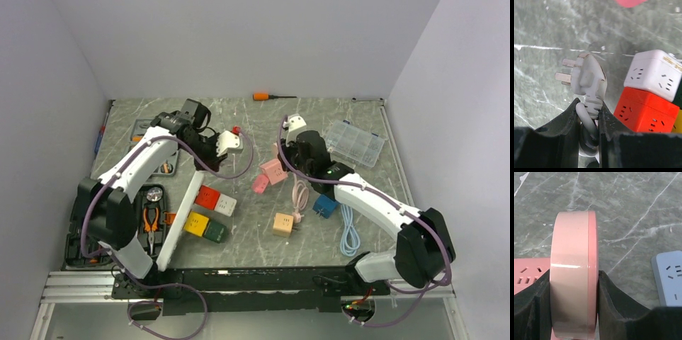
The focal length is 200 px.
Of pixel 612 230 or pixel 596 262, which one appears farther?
pixel 612 230

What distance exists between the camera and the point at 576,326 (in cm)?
12.4

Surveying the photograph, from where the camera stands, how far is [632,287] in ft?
1.032

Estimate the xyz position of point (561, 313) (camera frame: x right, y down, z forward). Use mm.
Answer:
(-23, 35, 121)

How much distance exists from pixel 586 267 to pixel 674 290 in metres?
0.214

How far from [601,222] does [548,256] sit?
10.1cm

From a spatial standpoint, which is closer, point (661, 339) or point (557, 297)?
point (661, 339)

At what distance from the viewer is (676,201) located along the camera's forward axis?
34.6 cm

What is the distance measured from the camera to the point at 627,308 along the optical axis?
3.10 inches

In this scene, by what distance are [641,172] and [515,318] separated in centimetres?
34.7

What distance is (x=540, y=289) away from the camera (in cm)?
10.1

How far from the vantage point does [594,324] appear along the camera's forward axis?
12.5 cm

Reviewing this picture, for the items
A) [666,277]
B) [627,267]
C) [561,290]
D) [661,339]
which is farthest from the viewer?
[627,267]

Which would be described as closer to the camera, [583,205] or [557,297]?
[557,297]

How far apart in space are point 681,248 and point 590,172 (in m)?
0.199

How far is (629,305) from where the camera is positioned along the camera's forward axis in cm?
8.4

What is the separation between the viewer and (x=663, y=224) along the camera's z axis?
337 millimetres

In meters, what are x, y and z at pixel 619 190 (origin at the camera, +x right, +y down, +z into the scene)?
(0.036, -0.111, 0.339)

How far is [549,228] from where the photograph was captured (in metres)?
0.316

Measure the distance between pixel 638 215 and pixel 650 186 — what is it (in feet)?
0.191

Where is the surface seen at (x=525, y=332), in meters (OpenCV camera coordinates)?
(-0.026, 0.028, 0.071)

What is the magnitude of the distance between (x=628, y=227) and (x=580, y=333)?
23.2cm

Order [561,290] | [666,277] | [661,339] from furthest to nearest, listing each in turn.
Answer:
[666,277]
[561,290]
[661,339]
